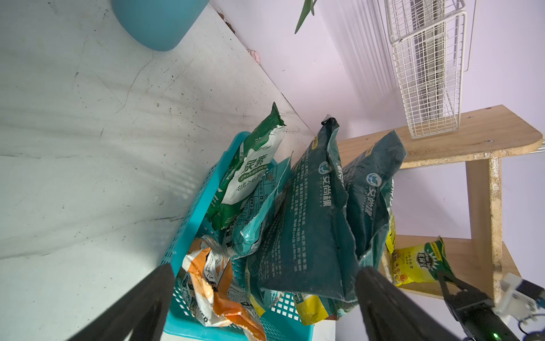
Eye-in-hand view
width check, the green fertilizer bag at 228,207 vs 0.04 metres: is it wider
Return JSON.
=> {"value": true}
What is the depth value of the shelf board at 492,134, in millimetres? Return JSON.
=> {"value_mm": 356}
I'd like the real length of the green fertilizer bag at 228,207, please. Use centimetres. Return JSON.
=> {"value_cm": 21.1}
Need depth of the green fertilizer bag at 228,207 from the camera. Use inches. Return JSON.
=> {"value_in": 11.0}
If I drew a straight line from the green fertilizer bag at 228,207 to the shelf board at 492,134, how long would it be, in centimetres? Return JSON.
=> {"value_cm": 49.6}
